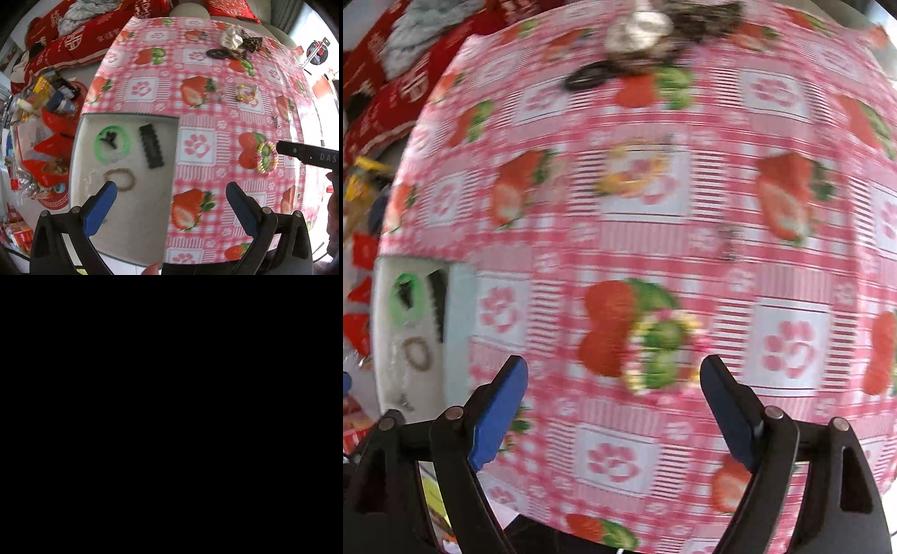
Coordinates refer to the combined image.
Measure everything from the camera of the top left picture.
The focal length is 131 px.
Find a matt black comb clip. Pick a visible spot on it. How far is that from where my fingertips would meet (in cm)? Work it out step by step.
Where the fingertips would meet: pixel (170, 178), depth ≈ 13.1 cm
Matt black comb clip: pixel (151, 146), depth ≈ 23.4 cm
Ahead = object depth − fingertip depth = 23.4 − 13.1 = 10.3 cm
Right of the fingertips ≈ -3.4 cm
Down from the fingertips ≈ -3.2 cm
Total distance = √(ahead² + right² + down²) = √(10.3² + (-3.4)² + (-3.2)²) = 11.3 cm
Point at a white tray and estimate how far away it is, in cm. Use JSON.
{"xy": [135, 211], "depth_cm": 21.5}
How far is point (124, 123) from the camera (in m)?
0.247
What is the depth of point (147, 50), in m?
0.306
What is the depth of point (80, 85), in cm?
54.2
